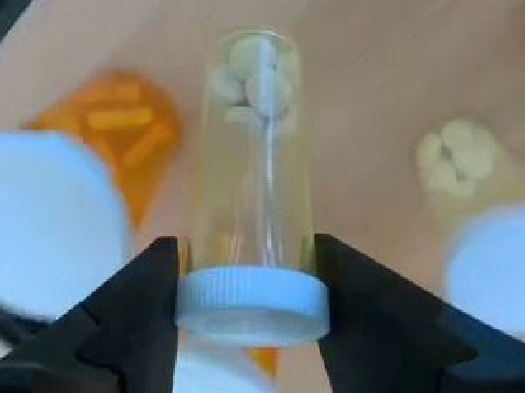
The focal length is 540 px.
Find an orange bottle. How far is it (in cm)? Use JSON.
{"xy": [114, 129], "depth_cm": 16.1}
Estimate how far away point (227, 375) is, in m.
0.123
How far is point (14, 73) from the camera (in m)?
0.177
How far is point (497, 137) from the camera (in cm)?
15.3
